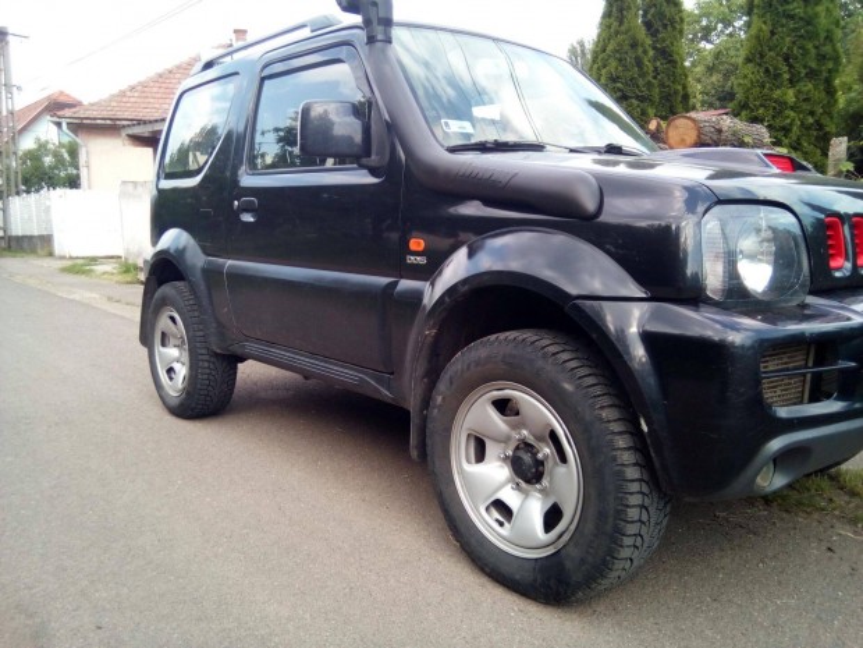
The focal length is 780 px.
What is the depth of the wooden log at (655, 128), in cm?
819.5
